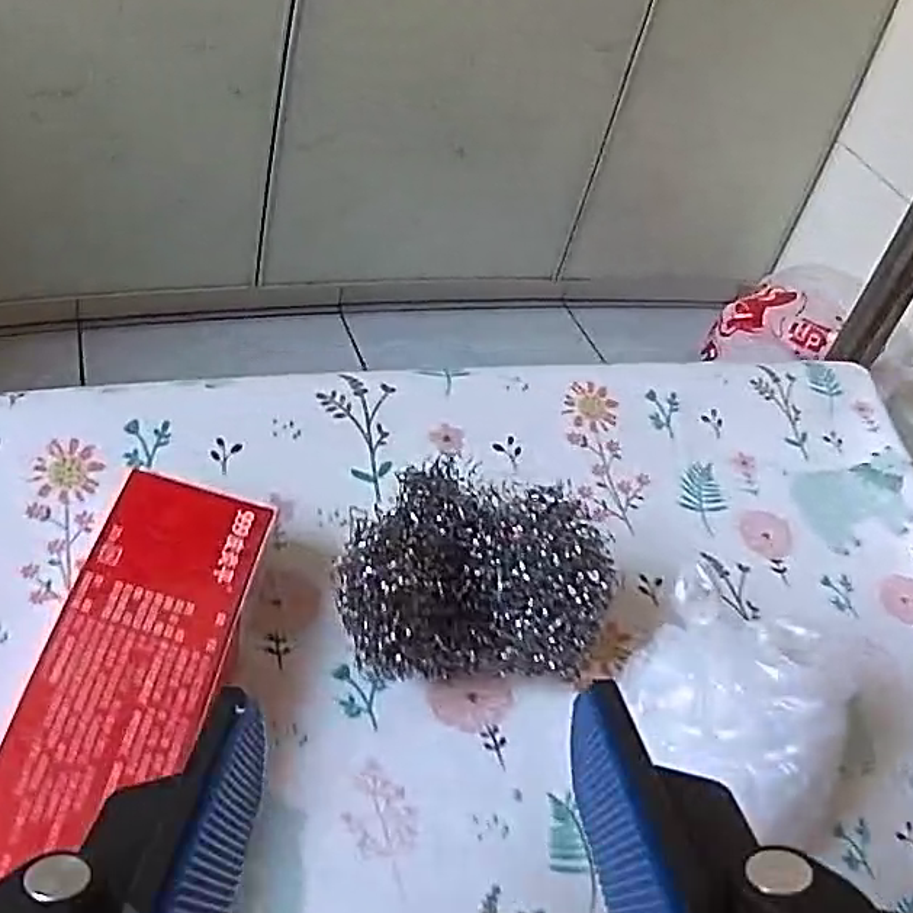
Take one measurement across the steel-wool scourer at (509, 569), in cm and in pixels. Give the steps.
Actual size ≈ 6.9 cm
Edges: (337, 569), (613, 569)
Size in pixels = 613 − 337 = 276 px
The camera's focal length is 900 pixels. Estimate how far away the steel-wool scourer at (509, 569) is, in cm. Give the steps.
Distance = focal length × actual size ÷ size in pixels = 900 × 6.9 ÷ 276 = 22.5 cm
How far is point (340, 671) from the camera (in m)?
0.23
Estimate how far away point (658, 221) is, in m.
1.14
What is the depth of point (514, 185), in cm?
103.2
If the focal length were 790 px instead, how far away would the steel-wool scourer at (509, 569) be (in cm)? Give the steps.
Distance = focal length × actual size ÷ size in pixels = 790 × 6.9 ÷ 276 = 19.8 cm
